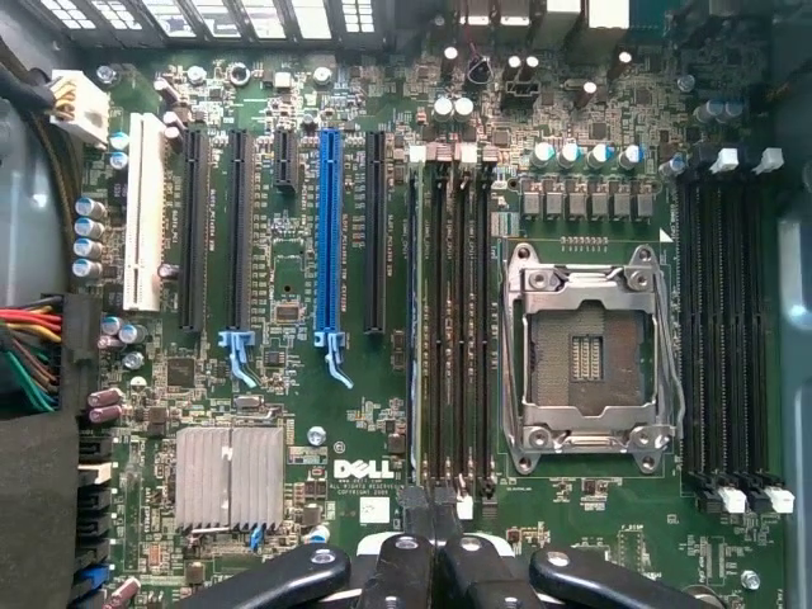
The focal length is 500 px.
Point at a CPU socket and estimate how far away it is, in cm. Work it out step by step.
Position in the image: (590, 383)
Edge pixels: (590, 266), (592, 452)
Size in pixels = sqrt((592 - 590)^2 + (452 - 266)^2) = 186 px
Real size ≈ 8.3 cm
Distance = focal length * real size / size in pixels = 500 * 8.3 / 186 = 22.3 cm
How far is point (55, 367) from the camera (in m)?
0.202
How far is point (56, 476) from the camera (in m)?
0.185
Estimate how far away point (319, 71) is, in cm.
23.1
